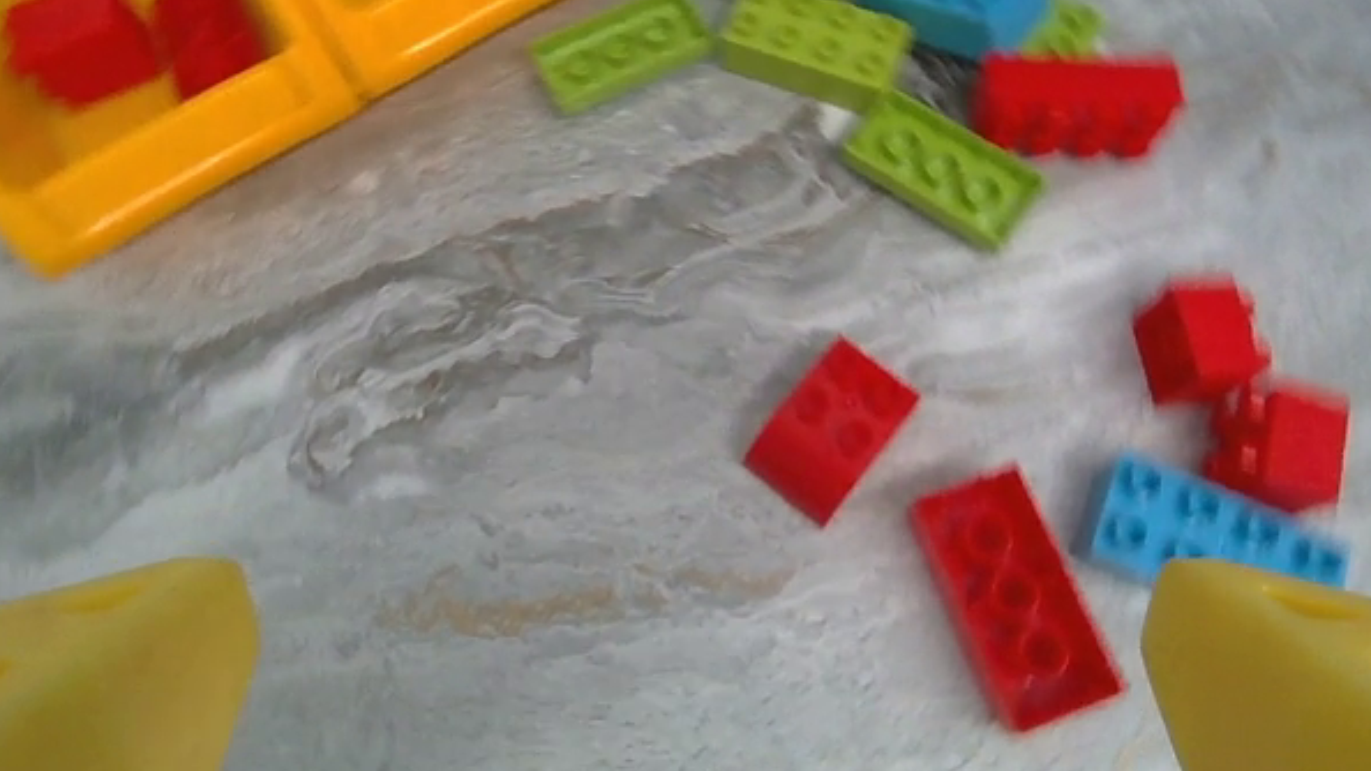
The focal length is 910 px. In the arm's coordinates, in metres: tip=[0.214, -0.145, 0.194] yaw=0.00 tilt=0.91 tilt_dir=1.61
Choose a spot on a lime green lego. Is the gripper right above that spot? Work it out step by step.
Lime green lego: at (961, 181)
Spot straight below the gripper: (735, 678)
Gap right in the image ~ 0.083 m
Gap up in the image ~ 0.156 m
Image right, in the arm's axes = (cos(yaw), sin(yaw)) = (cos(0.00), sin(0.00)) = (1.000, 0.000)
Image up, in the arm's axes = (-sin(yaw), cos(yaw)) = (0.000, 1.000)
Move = gap right * image right + gap up * image up = 0.083 * (1.000, 0.000) + 0.156 * (0.000, 1.000) = (0.083, 0.156) m
New position = tip + move = (0.214, -0.145) + (0.083, 0.156) = (0.297, 0.011) m
Length of the move = sqrt(0.083**2 + 0.156**2) = 0.177 m
Lined up (within 0.02 m)? 0.177 >= 0.02, so no
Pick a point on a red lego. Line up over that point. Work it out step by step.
Red lego: at (1037, 654)
Spot straight below the gripper: (735, 678)
Gap right in the image ~ 0.081 m
Gap up in the image ~ 0.005 m
Image right, in the arm's axes = (cos(yaw), sin(yaw)) = (cos(0.00), sin(0.00)) = (1.000, 0.000)
Image up, in the arm's axes = (-sin(yaw), cos(yaw)) = (0.000, 1.000)
Move = gap right * image right + gap up * image up = 0.081 * (1.000, 0.000) + 0.005 * (0.000, 1.000) = (0.081, 0.005) m
New position = tip + move = (0.214, -0.145) + (0.081, 0.005) = (0.295, -0.140) m
Length of the move = sqrt(0.081**2 + 0.005**2) = 0.081 m
Lined up before the move (within 0.02 m)? 0.081 >= 0.02, so no
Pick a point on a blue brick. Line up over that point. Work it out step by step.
Blue brick: at (1150, 511)
Spot straight below the gripper: (735, 678)
Gap right in the image ~ 0.118 m
Gap up in the image ~ 0.041 m
Image right, in the arm's axes = (cos(yaw), sin(yaw)) = (cos(0.00), sin(0.00)) = (1.000, 0.000)
Image up, in the arm's axes = (-sin(yaw), cos(yaw)) = (0.000, 1.000)
Move = gap right * image right + gap up * image up = 0.118 * (1.000, 0.000) + 0.041 * (0.000, 1.000) = (0.118, 0.041) m
New position = tip + move = (0.214, -0.145) + (0.118, 0.041) = (0.332, -0.104) m
Length of the move = sqrt(0.118**2 + 0.041**2) = 0.125 m
Lined up before the move (within 0.02 m)? 0.125 >= 0.02, so no
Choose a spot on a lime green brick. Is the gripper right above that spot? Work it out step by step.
Lime green brick: at (654, 35)
Spot straight below the gripper: (735, 678)
Gap right in the image ~ -0.025 m
Gap up in the image ~ 0.227 m
Image right, in the arm's axes = (cos(yaw), sin(yaw)) = (cos(0.00), sin(0.00)) = (1.000, 0.000)
Image up, in the arm's axes = (-sin(yaw), cos(yaw)) = (0.000, 1.000)
Move = gap right * image right + gap up * image up = -0.025 * (1.000, 0.000) + 0.227 * (0.000, 1.000) = (-0.025, 0.227) m
New position = tip + move = (0.214, -0.145) + (-0.025, 0.227) = (0.189, 0.082) m
Length of the move = sqrt((-0.025)**2 + 0.227**2) = 0.228 m
Lined up (within 0.02 m)? 0.228 >= 0.02, so no
